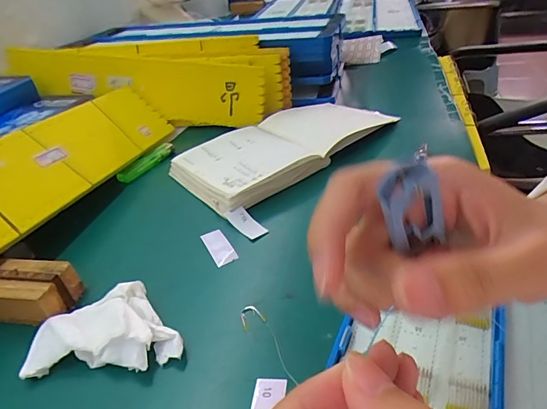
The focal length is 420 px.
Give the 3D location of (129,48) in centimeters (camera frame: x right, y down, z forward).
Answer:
(-21.0, -22.8, 61.7)

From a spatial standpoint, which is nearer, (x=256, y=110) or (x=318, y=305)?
(x=318, y=305)

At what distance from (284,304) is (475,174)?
0.584 ft

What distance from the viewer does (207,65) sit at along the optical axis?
545 millimetres

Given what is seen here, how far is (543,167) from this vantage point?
0.973 meters

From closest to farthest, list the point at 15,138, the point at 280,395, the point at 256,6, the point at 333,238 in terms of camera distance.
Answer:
the point at 333,238 < the point at 280,395 < the point at 15,138 < the point at 256,6

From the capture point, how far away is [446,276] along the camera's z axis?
0.408 ft

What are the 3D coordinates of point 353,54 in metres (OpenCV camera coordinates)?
(0.145, -0.270, 0.738)

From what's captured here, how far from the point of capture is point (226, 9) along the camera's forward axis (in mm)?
1224

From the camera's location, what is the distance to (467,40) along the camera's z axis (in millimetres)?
1669

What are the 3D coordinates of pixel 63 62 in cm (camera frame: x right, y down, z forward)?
(-28.0, -19.0, 56.9)

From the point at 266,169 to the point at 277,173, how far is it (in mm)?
12

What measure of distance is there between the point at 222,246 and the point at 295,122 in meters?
0.224

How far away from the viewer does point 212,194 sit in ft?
1.332

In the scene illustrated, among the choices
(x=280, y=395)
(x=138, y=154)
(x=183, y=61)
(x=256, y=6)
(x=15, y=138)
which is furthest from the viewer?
(x=256, y=6)

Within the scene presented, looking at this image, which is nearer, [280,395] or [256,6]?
[280,395]

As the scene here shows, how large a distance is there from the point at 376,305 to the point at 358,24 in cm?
81.5

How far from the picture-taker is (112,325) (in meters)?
0.278

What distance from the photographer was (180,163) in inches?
18.03

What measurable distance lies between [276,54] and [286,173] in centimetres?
21.2

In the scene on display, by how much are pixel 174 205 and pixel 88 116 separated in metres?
0.145

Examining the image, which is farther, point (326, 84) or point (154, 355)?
point (326, 84)

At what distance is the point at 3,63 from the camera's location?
2.022 feet
